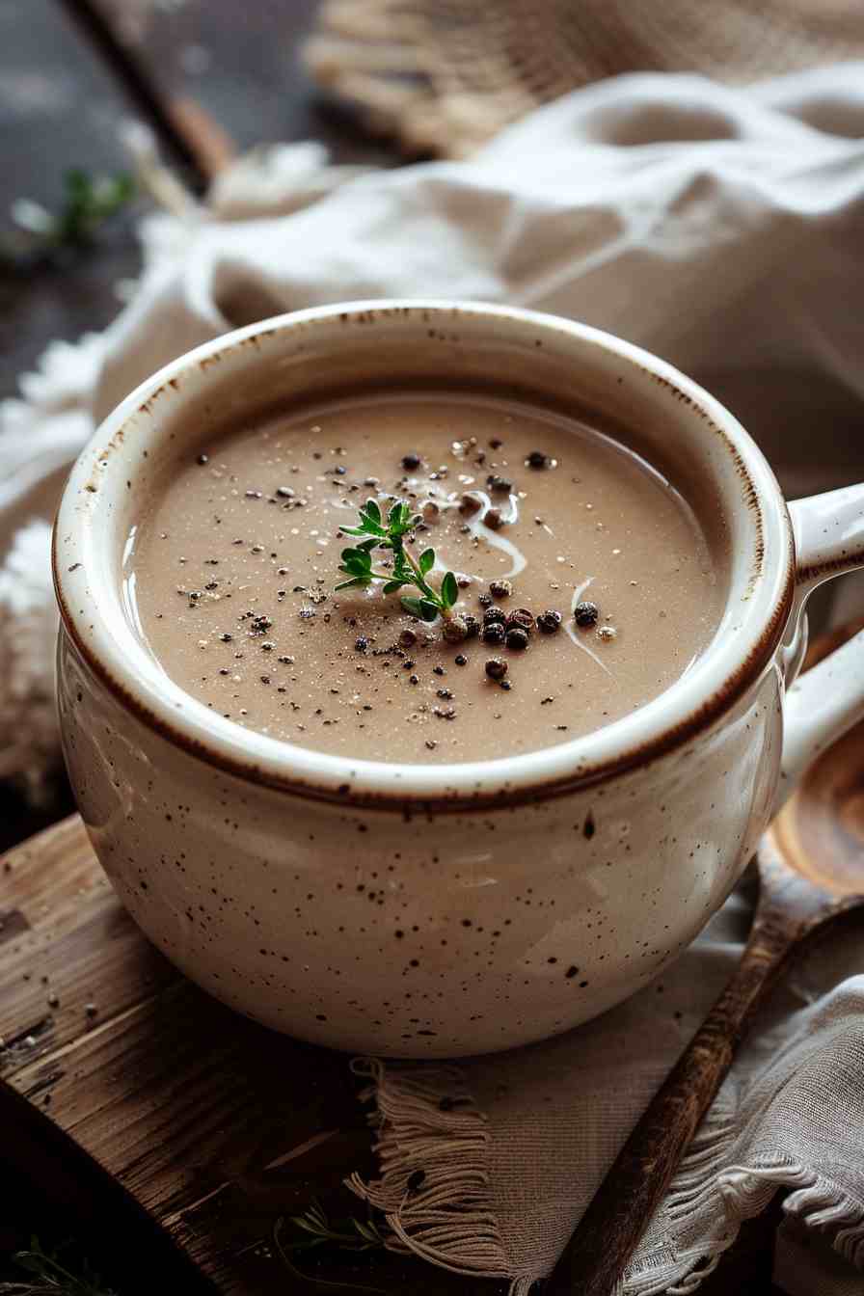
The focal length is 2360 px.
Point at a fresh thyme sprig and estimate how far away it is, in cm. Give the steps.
Pixel: (400, 561)
Edges: (361, 509), (449, 618)
Apparent size = sqrt((449 - 361)^2 + (618 - 509)^2) = 140 px
Physical size: about 2.3 cm
Distance = focal length * physical size / apparent size = 2360 * 2.3 / 140 = 38.8 cm
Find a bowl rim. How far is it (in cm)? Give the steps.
Pixel: (378, 775)
Edges: (57, 599), (788, 620)
Apparent size = sqrt((788 - 57)^2 + (620 - 599)^2) = 731 px
Physical size: about 11.0 cm
Distance = focal length * physical size / apparent size = 2360 * 11.0 / 731 = 35.5 cm
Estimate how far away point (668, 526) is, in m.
0.405
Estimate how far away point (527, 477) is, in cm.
41.8
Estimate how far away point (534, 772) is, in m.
0.341
